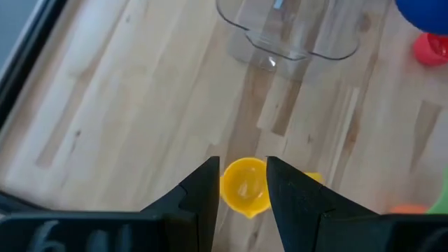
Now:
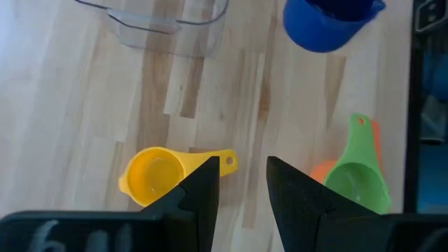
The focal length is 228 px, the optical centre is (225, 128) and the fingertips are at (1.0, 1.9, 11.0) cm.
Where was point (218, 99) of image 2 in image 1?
[308, 123]
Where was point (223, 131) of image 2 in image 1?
[309, 154]
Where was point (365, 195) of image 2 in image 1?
out of view
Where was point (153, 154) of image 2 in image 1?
[250, 163]
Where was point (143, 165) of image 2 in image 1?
[240, 172]
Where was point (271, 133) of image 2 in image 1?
[354, 165]
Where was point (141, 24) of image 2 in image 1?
[269, 47]
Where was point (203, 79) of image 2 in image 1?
[297, 101]
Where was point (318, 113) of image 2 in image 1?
[403, 156]
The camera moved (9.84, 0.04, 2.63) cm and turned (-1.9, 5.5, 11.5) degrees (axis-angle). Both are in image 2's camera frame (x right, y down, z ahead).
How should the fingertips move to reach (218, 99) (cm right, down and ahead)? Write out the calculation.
Match in image 1: (308, 123)
Lens distortion: small
With the camera's turn undone = (308, 123) rotated by (1.9, -5.5, -11.5) degrees = (281, 102)
Parallax in x = 281 - 218 = 63 px
Pixels from centre = 281 - 225 = 56 px
Depth = (focal length * move right - pixels from centre * move ahead) / parallax = (228 * 9.84 - 56 * 2.63) / 63 = (2243.52 - 147.28) / 63 = 2096.24 / 63 = 33.3 cm
Right of the camera = (x - centre x) * depth / focal length = (218 - 225) * 33.3 / 228 = -1.0 cm
Down from the camera = (y - centre y) * depth / focal length = (99 - 128) * 33.3 / 228 = -4.2 cm
Offset = (right, down, depth) - fingertips = (-1.0, -4.2, 33.3) - (1.0, 1.9, 11.0) = (-2.0, -6.1, 22.3) cm
Between the fingers? no
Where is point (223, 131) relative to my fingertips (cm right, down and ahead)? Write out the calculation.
Match in image 1: (309, 154)
Lens distortion: small
With the camera's turn undone = (309, 154) rotated by (1.9, -5.5, -11.5) degrees = (288, 131)
Parallax in x = 288 - 223 = 65 px
Pixels from centre = 288 - 225 = 63 px
Depth = (focal length * move right - pixels from centre * move ahead) / parallax = (228 * 9.84 - 63 * 2.63) / 65 = (2243.52 - 165.69) / 65 = 2077.83 / 65 = 32.0 cm
Right of the camera: about -0.3 cm
Down from the camera: about 0.6 cm
Offset = (right, down, depth) - fingertips = (-0.3, 0.6, 32.0) - (1.0, 1.9, 11.0) = (-1.3, -1.3, 21.0) cm
Between the fingers? no
